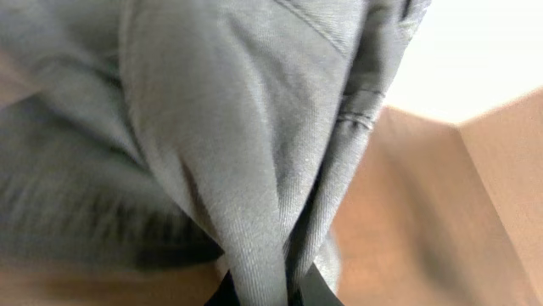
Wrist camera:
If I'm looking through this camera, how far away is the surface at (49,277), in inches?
~7.2 in
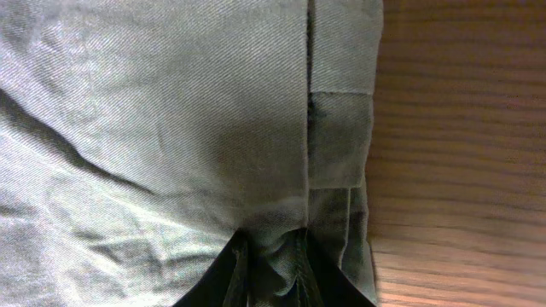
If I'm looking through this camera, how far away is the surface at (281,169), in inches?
~3.4 in
